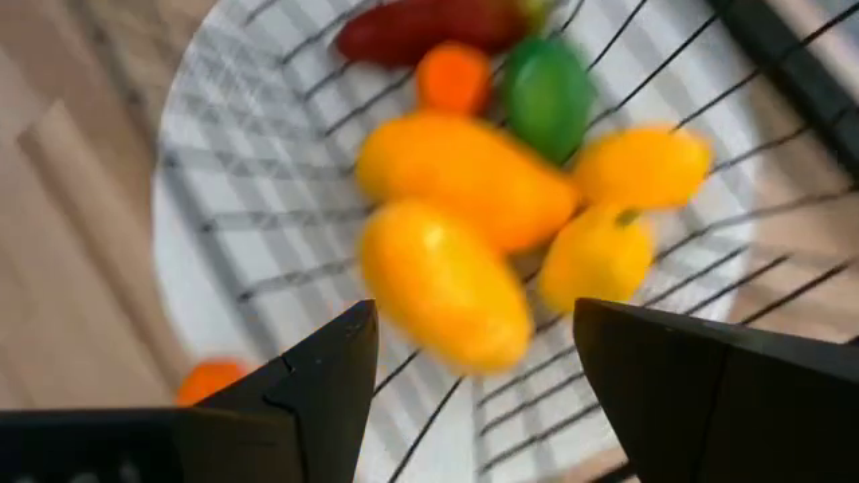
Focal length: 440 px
If the picture were flipped upside down, would the small green fruit at pixel (549, 93) be above the lemon? No.
Cropping steadily from the left border, which object starts losing pixels first: the lemon or the dark red chili at pixel (430, 27)? The dark red chili.
Would packing the small green fruit at pixel (549, 93) away shrink the tally of items right of the gripper in the camera's view? Yes.
Which direction, right or left, is a sideways-moving arm going if it passes over the dark red chili at pixel (430, 27) before the lemon? Right.
